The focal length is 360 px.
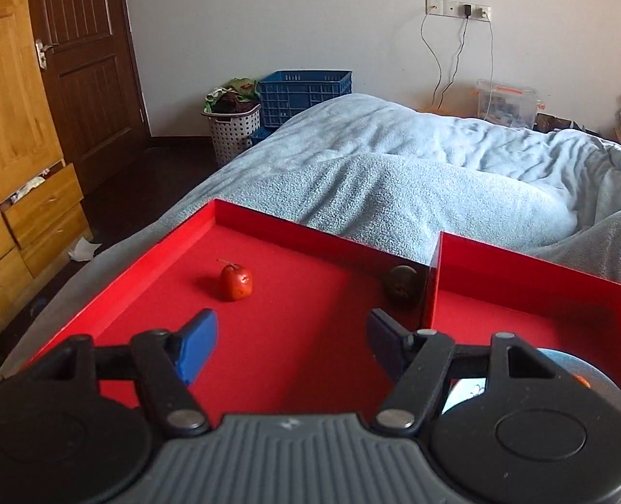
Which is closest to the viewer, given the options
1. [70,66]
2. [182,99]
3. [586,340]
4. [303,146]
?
[586,340]

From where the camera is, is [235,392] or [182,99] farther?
[182,99]

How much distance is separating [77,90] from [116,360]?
228.6 centimetres

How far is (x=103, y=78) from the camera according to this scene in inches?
72.09

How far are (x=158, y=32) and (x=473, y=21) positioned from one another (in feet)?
6.369

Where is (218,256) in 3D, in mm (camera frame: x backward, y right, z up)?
(-361, -95, -5)

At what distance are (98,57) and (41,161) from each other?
1.065 meters

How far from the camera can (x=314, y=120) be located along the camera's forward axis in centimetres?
92.7

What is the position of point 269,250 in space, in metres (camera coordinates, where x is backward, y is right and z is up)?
(-0.375, -0.043, 0.002)

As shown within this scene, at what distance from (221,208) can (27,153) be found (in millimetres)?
1271

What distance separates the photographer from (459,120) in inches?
36.96

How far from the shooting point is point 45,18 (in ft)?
4.075

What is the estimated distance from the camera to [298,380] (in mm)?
259

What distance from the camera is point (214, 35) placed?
72.69 inches

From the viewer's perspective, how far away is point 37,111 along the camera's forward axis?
3.456ft

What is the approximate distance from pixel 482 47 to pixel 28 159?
2.194 metres

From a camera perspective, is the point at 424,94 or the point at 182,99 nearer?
the point at 424,94

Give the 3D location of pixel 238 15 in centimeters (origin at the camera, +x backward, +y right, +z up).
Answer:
(-173.6, -40.6, 138.2)

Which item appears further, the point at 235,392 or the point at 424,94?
the point at 424,94

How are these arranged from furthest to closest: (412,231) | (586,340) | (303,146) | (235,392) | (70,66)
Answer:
(70,66)
(303,146)
(412,231)
(586,340)
(235,392)

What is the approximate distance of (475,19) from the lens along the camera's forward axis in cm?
141.2

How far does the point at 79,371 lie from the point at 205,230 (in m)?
0.331

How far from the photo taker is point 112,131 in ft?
6.684
